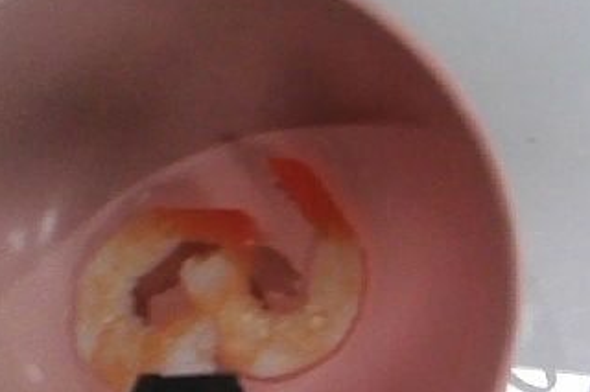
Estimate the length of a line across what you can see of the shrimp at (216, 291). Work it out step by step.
Physical span: about 4.5 cm
Edge pixels: (182, 210), (253, 376)
Apparent span = sqrt((253 - 182)^2 + (376 - 210)^2) = 181 px
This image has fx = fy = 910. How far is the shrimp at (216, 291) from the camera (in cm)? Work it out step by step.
Depth = focal length * physical span / apparent span = 910 * 4.5 / 181 = 22.6 cm
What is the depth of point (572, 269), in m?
0.238
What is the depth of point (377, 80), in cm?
19.5
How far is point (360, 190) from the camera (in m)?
0.221
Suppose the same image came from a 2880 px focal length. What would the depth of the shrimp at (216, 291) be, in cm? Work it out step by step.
Depth = focal length * physical span / apparent span = 2880 * 4.5 / 181 = 71.6 cm
